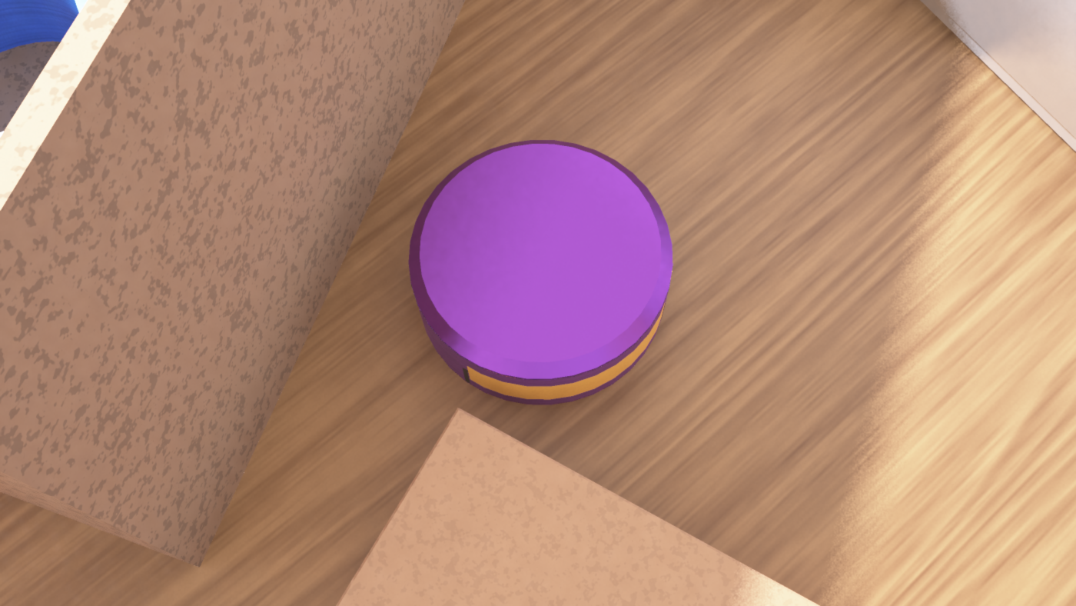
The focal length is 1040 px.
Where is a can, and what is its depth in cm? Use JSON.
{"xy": [541, 271], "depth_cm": 32.9}
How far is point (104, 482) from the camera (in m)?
0.254
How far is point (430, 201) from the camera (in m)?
0.341
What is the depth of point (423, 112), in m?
0.393
